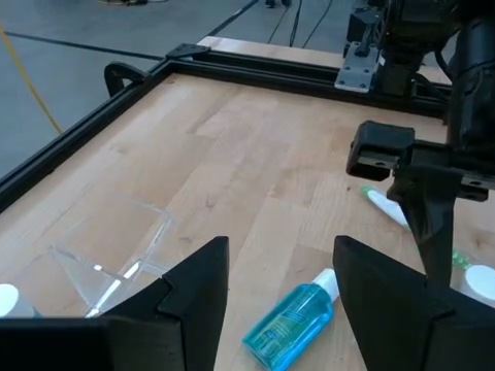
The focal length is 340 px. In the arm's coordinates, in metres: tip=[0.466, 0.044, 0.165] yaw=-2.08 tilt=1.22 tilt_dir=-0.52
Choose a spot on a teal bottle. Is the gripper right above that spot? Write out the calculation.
Teal bottle: pixel (290, 316)
Going straight down, the gripper lands: below the image
Gap right in the image ≈ 0.021 m
Gap up in the image ≈ 0.053 m
Image right, in the arm's axes = (cos(yaw), sin(yaw)) = (cos(-2.08), sin(-2.08)) = (-0.487, -0.873)
Image up, in the arm's axes = (-sin(yaw), cos(yaw)) = (0.873, -0.487)
Move = gap right * image right + gap up * image up = 0.021 * (-0.487, -0.873) + 0.053 * (0.873, -0.487) = (0.036, -0.044) m
Goal = tip + move = (0.466, 0.044) + (0.036, -0.044) = (0.502, 0.000) m
Length of the move = sqrt(0.036^2 + (-0.044)^2) = 0.057 m
Lined up (within 0.02 m)? 0.057 >= 0.02, so no
